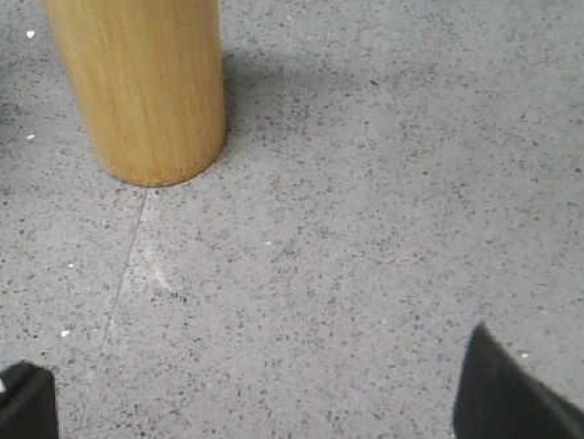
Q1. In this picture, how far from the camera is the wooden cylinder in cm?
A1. 27.7 centimetres.

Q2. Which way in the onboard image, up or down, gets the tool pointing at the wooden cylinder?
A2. Up.

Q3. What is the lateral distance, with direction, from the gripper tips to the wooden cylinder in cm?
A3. Left: 4.8 centimetres.

